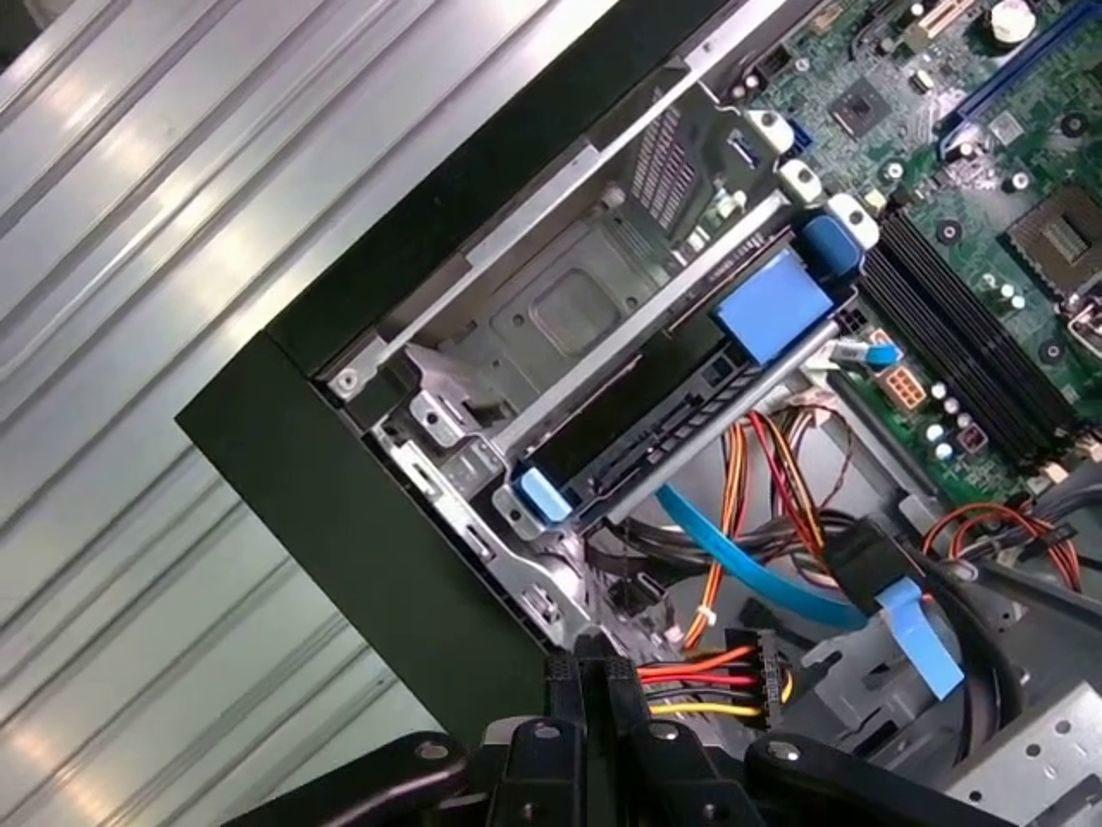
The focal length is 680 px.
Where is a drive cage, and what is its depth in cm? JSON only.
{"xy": [569, 317], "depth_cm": 34.5}
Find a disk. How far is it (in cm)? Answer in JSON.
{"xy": [691, 404], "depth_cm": 19.5}
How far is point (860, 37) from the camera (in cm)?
30.6
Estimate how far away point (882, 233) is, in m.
0.316
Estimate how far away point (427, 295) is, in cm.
18.2
